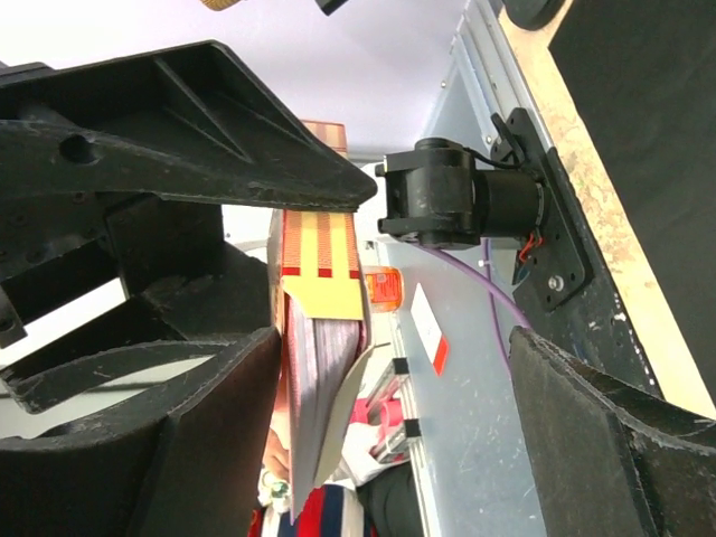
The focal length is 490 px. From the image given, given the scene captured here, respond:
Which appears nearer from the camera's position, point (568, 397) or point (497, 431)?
point (568, 397)

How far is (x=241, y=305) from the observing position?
8.08 inches

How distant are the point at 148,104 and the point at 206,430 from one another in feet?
0.384

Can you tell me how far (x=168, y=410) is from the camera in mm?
83

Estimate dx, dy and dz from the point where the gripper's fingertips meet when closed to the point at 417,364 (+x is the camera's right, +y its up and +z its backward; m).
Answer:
(0.088, -0.129, -0.642)

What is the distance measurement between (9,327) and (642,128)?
375 mm

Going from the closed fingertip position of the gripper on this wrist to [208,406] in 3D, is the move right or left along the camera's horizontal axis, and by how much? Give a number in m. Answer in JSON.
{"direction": "left", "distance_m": 0.038}

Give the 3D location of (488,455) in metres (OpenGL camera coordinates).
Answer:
(0.153, -0.220, -0.554)

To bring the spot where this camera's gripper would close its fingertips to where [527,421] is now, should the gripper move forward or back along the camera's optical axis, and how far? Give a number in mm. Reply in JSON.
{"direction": "back", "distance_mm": 25}

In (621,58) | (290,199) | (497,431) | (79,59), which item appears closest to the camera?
(290,199)

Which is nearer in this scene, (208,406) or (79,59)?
(208,406)

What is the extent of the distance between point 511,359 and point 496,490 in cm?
47.2

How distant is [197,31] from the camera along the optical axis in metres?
0.581

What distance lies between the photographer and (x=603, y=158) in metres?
0.367

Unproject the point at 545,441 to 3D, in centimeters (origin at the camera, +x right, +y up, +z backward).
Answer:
(4.3, -4.0, -10.8)

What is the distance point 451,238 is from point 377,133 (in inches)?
15.62

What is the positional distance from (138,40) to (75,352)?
517 millimetres

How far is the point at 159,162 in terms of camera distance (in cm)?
13.7

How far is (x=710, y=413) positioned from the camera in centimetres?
27.8

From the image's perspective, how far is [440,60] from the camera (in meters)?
0.650

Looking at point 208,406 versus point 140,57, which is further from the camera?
point 140,57

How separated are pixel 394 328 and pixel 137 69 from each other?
77.7cm

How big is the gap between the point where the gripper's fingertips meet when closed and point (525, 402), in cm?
4.1

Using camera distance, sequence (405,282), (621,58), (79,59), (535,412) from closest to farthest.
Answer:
1. (535,412)
2. (621,58)
3. (79,59)
4. (405,282)

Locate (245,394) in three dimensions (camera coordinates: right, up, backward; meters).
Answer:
(-0.025, -0.028, -0.109)

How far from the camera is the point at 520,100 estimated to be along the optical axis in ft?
1.581

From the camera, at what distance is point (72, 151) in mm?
133
